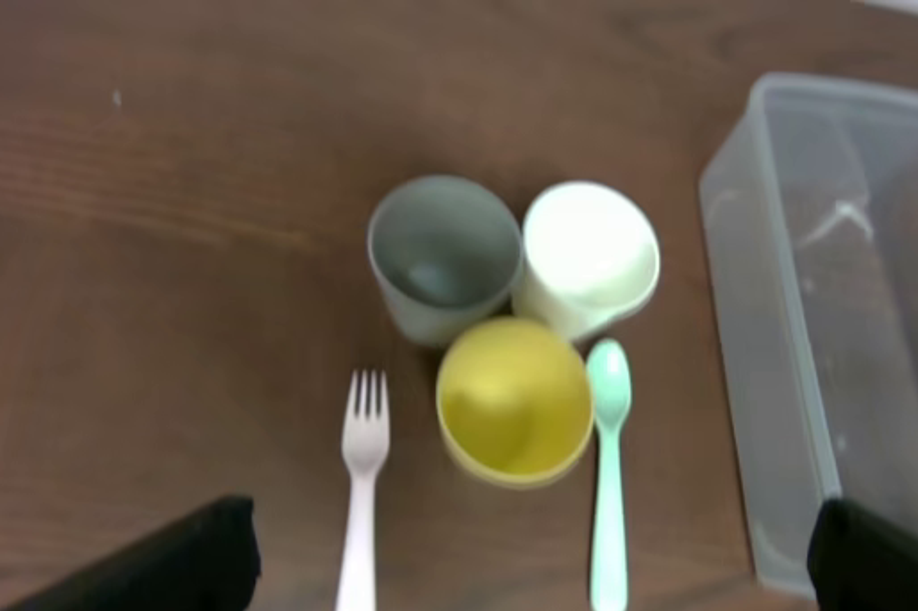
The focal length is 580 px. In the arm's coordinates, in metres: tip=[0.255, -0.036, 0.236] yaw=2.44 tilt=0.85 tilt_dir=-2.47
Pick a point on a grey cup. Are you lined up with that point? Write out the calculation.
Grey cup: at (443, 234)
Going straight down, the gripper lands at: (422, 538)
Gap right in the picture ≈ -0.003 m
Gap up in the picture ≈ 0.168 m
Picture right, in the arm's axes = (cos(yaw), sin(yaw)) = (cos(2.44), sin(2.44)) = (-0.764, 0.645)
Picture up, in the arm's axes = (-sin(yaw), cos(yaw)) = (-0.645, -0.764)
Move = gap right · picture right + gap up · picture up = -0.003 · (-0.764, 0.645) + 0.168 · (-0.645, -0.764) = (-0.106, -0.130) m
New position = tip + move = (0.255, -0.036) + (-0.106, -0.130) = (0.149, -0.166) m
Distance to move = √((-0.106)² + (-0.130)²) = 0.168 m
Lined up (within 0.02 m)? 0.168 ≥ 0.02, so no
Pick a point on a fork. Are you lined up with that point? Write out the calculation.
Fork: at (368, 404)
Going straight down, the gripper lands at: (422, 538)
Gap right in the picture ≈ -0.036 m
Gap up in the picture ≈ 0.073 m
Picture right, in the arm's axes = (cos(yaw), sin(yaw)) = (cos(2.44), sin(2.44)) = (-0.764, 0.645)
Picture up, in the arm's axes = (-sin(yaw), cos(yaw)) = (-0.645, -0.764)
Move = gap right · picture right + gap up · picture up = -0.036 · (-0.764, 0.645) + 0.073 · (-0.645, -0.764) = (-0.020, -0.079) m
New position = tip + move = (0.255, -0.036) + (-0.020, -0.079) = (0.235, -0.115) m
Distance to move = √((-0.020)² + (-0.079)²) = 0.081 m
Lined up (within 0.02 m)? 0.081 ≥ 0.02, so no
